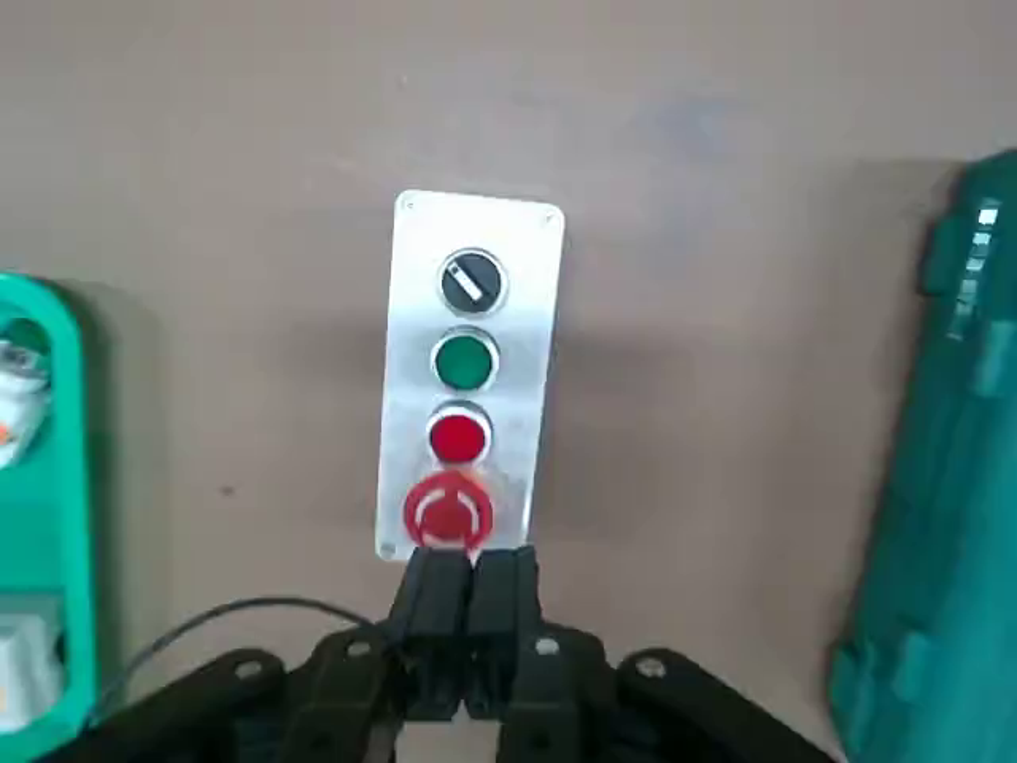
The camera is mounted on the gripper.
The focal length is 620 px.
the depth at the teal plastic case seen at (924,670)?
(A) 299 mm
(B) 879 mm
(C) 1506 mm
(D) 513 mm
A
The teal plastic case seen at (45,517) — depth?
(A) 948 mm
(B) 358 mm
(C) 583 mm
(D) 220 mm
B
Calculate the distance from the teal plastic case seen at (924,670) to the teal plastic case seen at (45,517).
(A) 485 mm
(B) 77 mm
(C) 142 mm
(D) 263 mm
A
